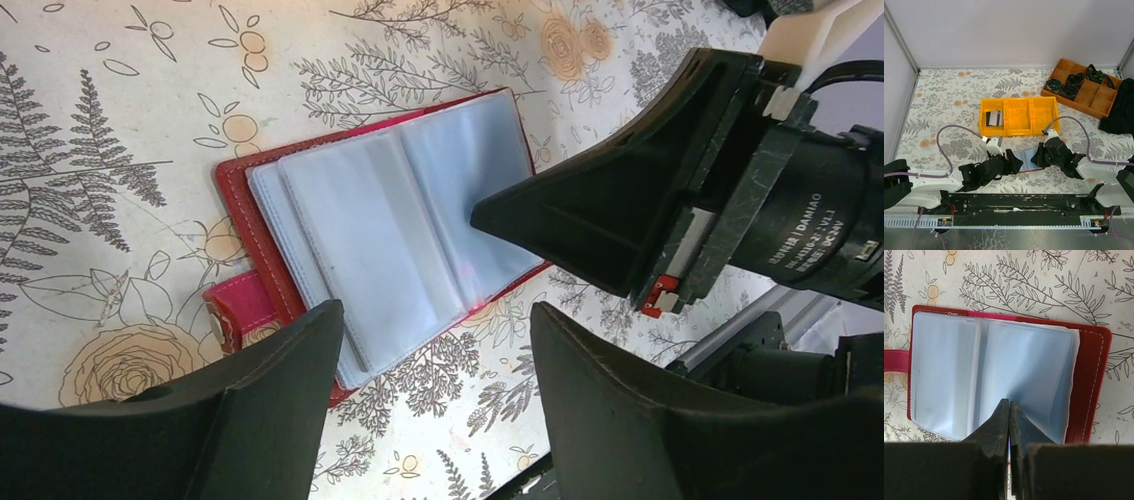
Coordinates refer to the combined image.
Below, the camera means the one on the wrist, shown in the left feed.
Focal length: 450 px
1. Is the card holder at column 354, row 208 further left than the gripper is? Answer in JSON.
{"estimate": true}
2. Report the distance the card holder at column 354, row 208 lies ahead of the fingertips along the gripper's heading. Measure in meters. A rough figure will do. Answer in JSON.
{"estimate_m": 0.05}
